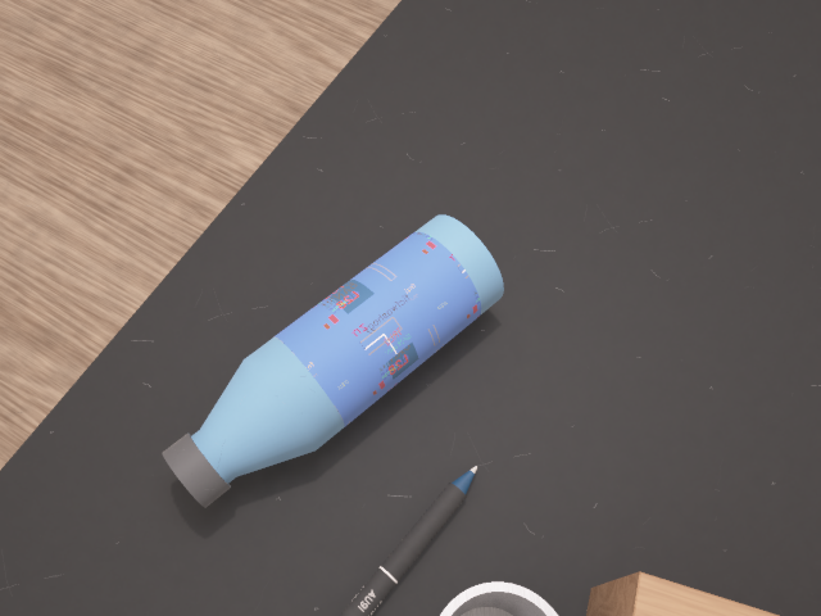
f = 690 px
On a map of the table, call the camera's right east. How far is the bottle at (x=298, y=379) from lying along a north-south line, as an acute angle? 49°
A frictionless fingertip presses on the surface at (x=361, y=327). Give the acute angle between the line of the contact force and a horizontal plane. 80°
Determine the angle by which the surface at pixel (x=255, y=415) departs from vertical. 65°
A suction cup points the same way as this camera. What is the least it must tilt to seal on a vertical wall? 64°
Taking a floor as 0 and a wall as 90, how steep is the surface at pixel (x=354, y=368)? 38°
